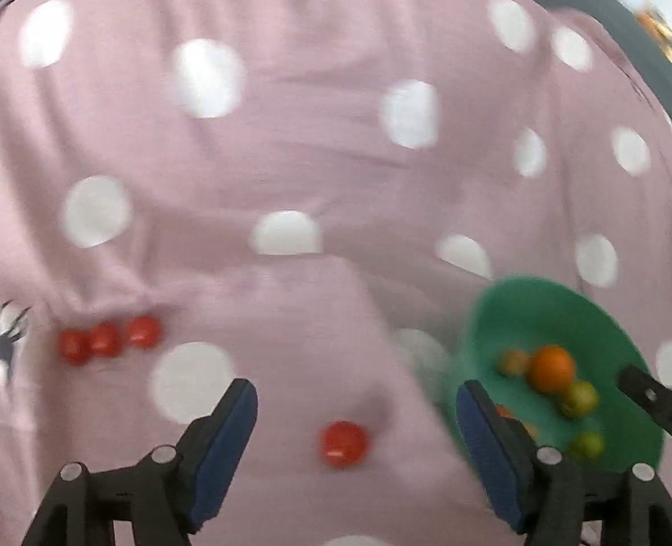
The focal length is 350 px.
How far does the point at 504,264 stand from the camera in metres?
0.39

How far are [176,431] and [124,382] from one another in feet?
0.20

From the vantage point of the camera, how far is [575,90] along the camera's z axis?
347 mm

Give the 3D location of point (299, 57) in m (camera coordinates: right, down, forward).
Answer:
(-0.034, -0.185, 0.256)

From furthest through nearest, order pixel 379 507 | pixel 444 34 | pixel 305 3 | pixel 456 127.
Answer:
pixel 456 127
pixel 444 34
pixel 305 3
pixel 379 507

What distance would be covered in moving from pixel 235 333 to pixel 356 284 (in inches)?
4.28

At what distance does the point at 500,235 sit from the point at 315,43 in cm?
30.7

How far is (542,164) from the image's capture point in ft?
1.30

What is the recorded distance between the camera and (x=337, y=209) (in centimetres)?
35.6

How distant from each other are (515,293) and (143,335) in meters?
0.30

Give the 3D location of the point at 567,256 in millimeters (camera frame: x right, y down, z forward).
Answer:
(300, -27, 382)

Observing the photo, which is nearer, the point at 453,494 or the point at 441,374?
the point at 453,494

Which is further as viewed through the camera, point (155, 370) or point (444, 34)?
point (444, 34)

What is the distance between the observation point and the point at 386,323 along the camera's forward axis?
0.27 meters

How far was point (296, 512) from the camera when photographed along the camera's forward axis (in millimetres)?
181

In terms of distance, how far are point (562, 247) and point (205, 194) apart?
0.43 meters

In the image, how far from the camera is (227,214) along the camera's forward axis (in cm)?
33.0

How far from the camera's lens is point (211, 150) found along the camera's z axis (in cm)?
28.5

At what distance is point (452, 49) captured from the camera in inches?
10.99

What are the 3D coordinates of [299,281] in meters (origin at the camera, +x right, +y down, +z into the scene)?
(-0.031, 0.007, 0.299)

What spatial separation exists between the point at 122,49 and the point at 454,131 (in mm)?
339

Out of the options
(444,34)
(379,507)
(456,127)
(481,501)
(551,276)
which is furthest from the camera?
(551,276)

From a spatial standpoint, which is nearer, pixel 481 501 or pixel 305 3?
pixel 481 501
